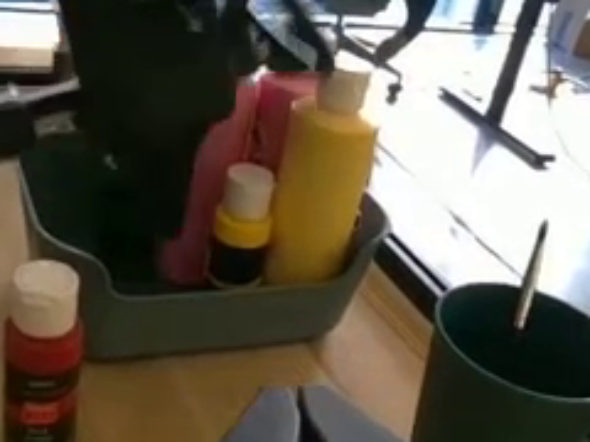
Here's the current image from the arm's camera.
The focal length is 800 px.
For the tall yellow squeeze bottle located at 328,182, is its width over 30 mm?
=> yes
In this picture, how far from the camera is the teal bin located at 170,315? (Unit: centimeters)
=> about 42.7 cm
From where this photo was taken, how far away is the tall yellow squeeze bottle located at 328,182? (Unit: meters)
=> about 0.430 m
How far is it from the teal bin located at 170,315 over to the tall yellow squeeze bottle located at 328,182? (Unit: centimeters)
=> about 11.1 cm
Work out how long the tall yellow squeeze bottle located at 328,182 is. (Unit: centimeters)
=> about 12.0 cm
